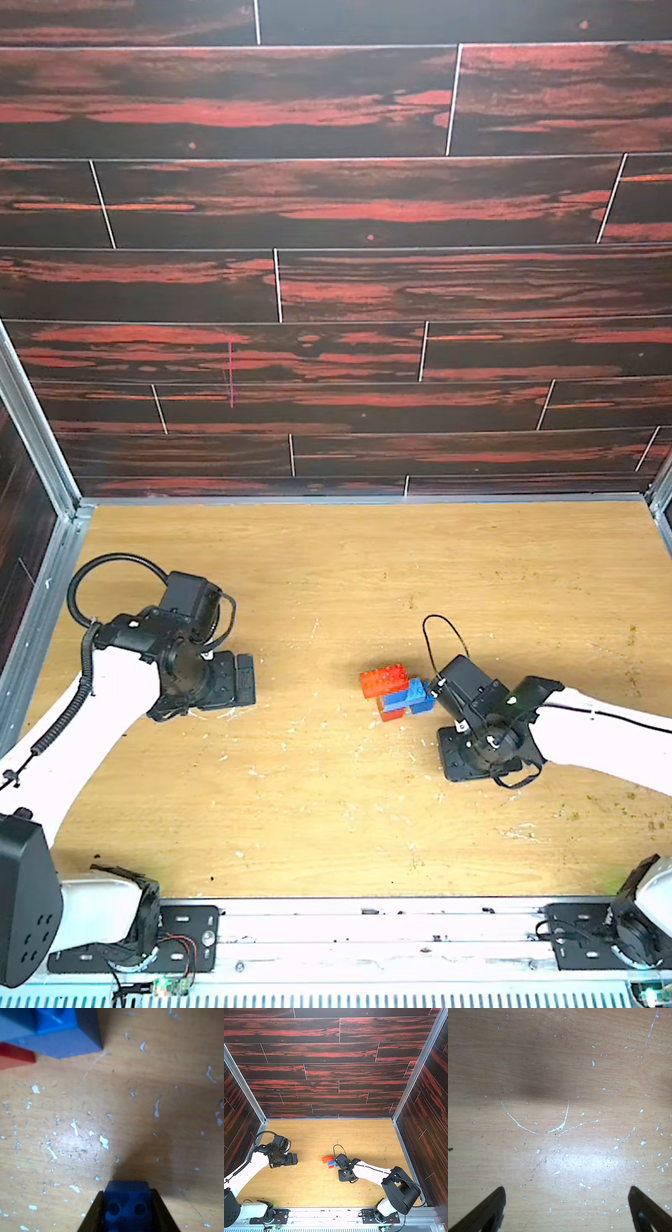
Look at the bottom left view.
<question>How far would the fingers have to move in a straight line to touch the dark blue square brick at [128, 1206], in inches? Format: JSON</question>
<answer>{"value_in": 0.6}</answer>
